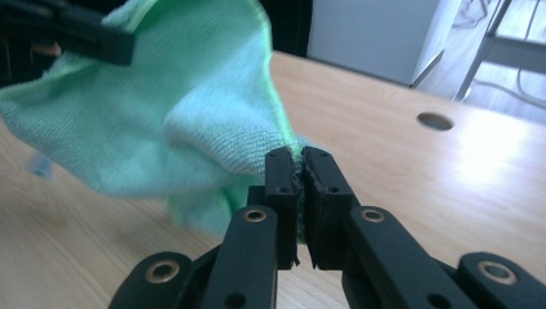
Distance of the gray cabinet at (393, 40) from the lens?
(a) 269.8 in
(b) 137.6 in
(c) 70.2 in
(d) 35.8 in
c
